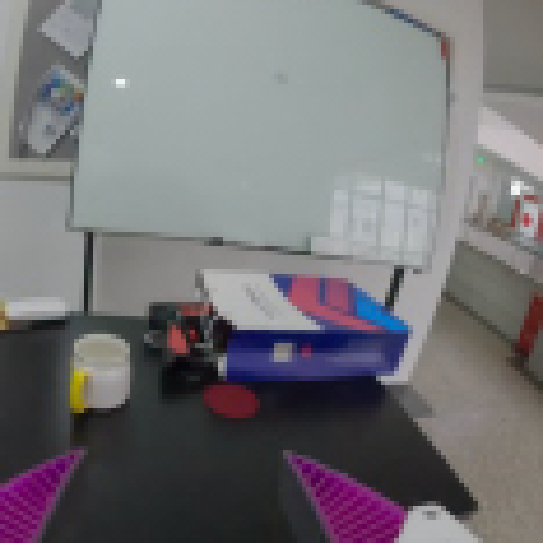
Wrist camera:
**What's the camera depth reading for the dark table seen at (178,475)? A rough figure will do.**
45 centimetres

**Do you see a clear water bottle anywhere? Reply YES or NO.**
NO

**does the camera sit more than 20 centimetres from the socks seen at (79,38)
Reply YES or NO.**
I'd need a view that shows the socks, and this one doesn't.

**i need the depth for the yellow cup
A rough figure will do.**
51 centimetres

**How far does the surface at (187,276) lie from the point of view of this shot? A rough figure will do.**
160 centimetres

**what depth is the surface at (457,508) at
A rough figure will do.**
49 centimetres

